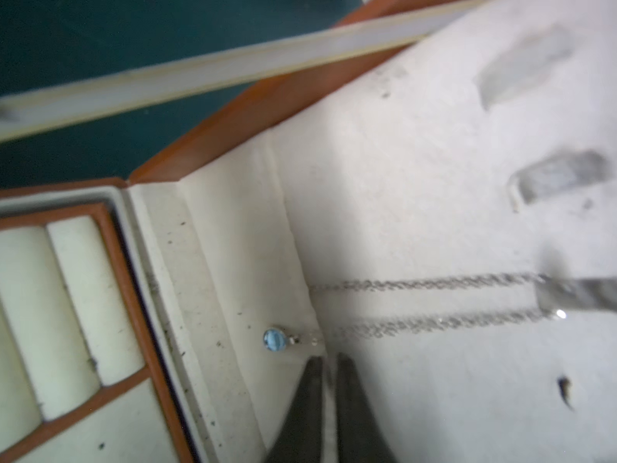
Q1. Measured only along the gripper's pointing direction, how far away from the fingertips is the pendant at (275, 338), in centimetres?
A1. 1.2 centimetres

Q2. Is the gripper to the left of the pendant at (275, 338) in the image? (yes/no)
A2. no

